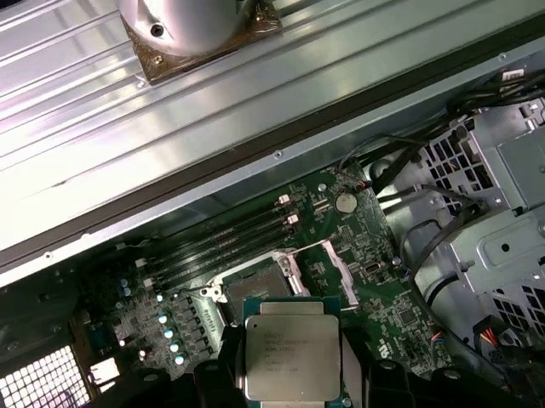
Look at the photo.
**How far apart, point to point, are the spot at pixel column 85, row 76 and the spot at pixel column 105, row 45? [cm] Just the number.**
4.2

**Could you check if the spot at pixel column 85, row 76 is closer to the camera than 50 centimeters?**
Yep

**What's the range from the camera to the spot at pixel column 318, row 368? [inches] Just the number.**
5.7

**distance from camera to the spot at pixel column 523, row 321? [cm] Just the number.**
29.1

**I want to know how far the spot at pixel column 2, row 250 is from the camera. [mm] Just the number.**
182

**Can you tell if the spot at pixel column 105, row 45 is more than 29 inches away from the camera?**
Nope

